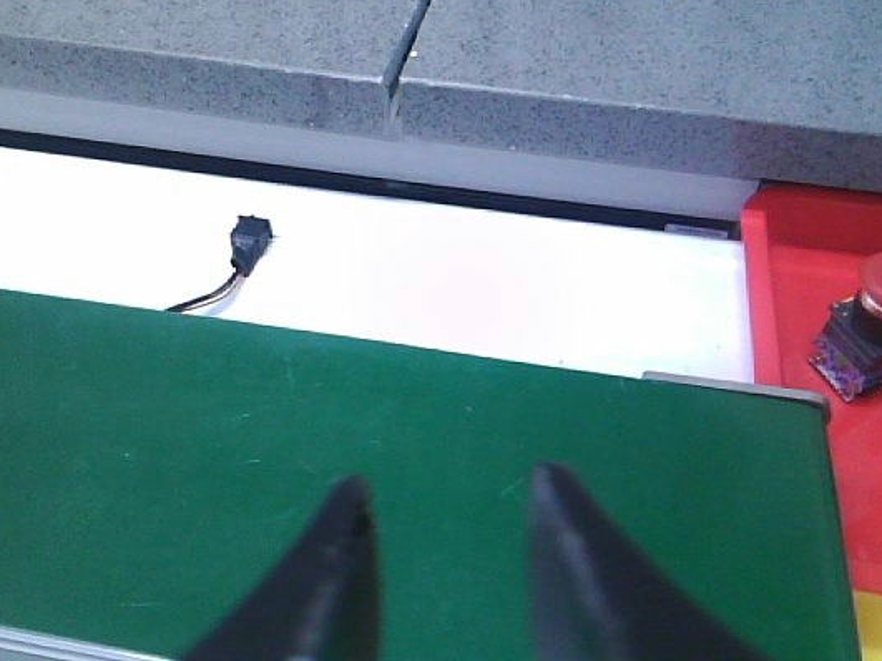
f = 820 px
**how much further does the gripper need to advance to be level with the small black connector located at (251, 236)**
38.2 cm

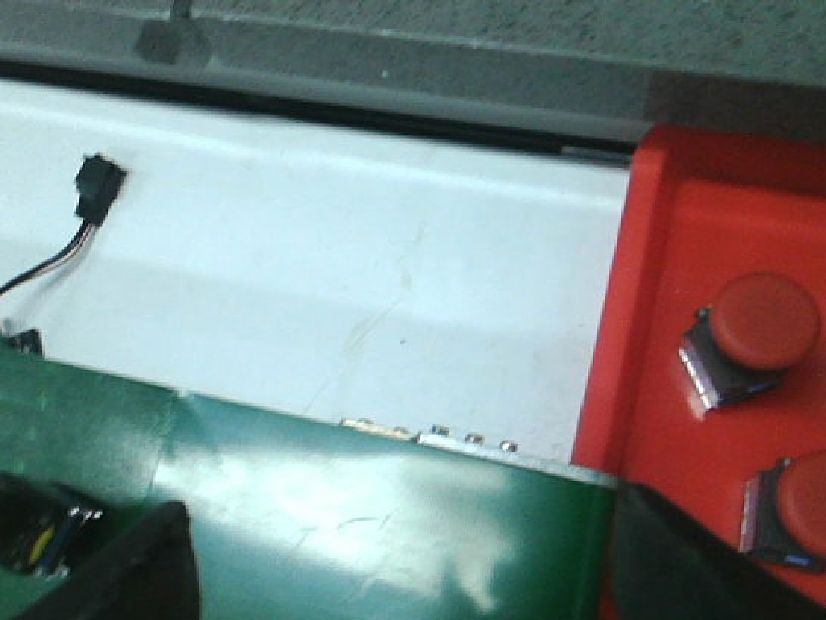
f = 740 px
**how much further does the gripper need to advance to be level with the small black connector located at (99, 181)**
33.2 cm

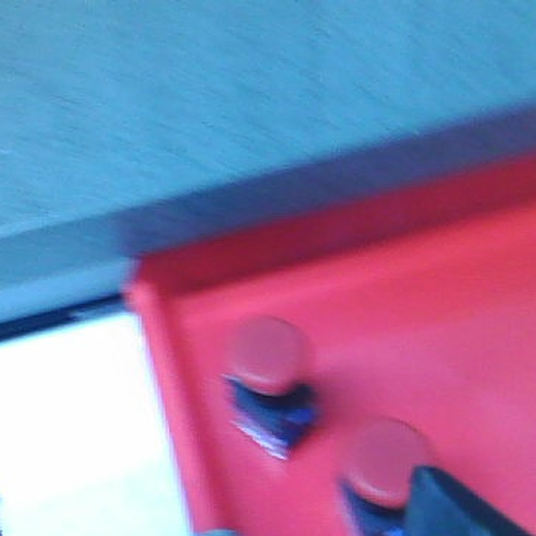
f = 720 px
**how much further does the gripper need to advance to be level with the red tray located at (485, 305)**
30.4 cm

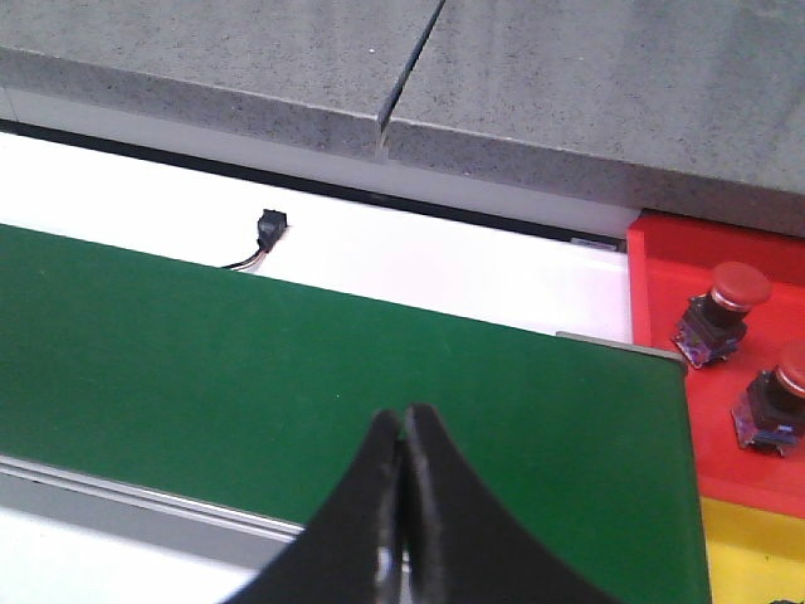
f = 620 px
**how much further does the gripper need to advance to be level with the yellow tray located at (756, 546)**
19.1 cm

